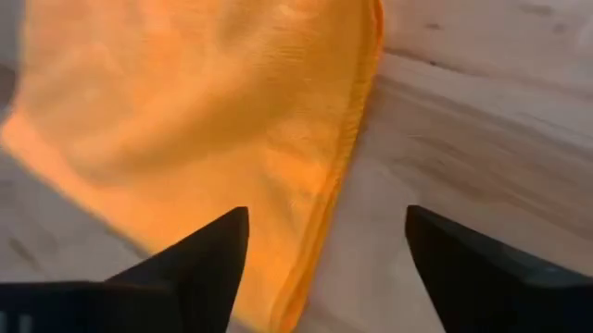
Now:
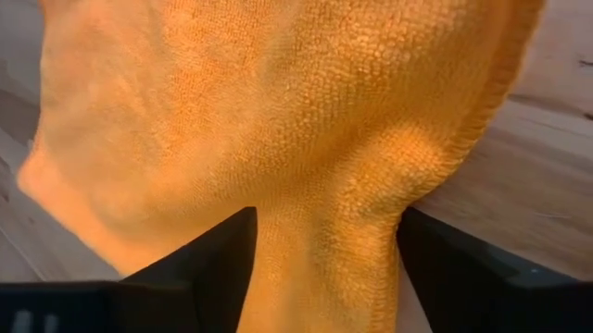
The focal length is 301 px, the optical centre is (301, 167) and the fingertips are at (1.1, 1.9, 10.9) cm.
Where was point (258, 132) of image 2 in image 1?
[216, 82]
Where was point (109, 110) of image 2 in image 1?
[88, 72]
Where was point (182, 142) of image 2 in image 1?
[152, 96]
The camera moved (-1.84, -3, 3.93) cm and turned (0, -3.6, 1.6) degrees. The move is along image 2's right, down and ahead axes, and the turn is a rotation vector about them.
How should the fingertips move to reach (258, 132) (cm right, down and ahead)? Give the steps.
Same point in image 1: (216, 82)
Lens distortion: small
Corrected for the turn = (216, 82) rotated by (0, 3.6, -1.6) degrees = (234, 85)
Shift in y = 85 - 132 = -47 px
Pixels from centre = 85 - 167 = -82 px
Depth = (focal length * move down - pixels from centre * move ahead) / shift = (301 * (-3) - (-82) * 3.93) / (-47) = (-903 - (-322.26)) / (-47) = -580.74 / (-47) = 12.4 cm
Right of the camera = (x - centre x) * depth / focal length = (258 - 301) * 12.4 / 301 = -1.8 cm
Down from the camera = (y - centre y) * depth / focal length = (132 - 167) * 12.4 / 301 = -1.4 cm
From the fingertips = (right, down, depth) - fingertips = (-1.8, -1.4, 12.4) - (1.1, 1.9, 10.9) = (-2.9, -3.3, 1.5) cm
If I closed now, would that point be between the fingertips? no
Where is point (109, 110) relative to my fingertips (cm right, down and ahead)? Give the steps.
Same point in image 1: (88, 72)
Lens distortion: small
Corrected for the turn = (88, 72) rotated by (0, 3.6, -1.6) degrees = (113, 81)
Shift in y = 81 - 110 = -29 px
Pixels from centre = 81 - 167 = -86 px
Depth = (focal length * move down - pixels from centre * move ahead) / shift = (301 * (-3) - (-86) * 3.93) / (-29) = (-903 - (-337.98)) / (-29) = -565.02 / (-29) = 19.5 cm
Right of the camera ≈ -12.6 cm
Down from the camera ≈ -3.8 cm
From the fingertips = (right, down, depth) - fingertips = (-12.6, -3.8, 19.5) - (1.1, 1.9, 10.9) = (-13.7, -5.7, 8.6) cm
If I closed now, would that point be between the fingertips? no
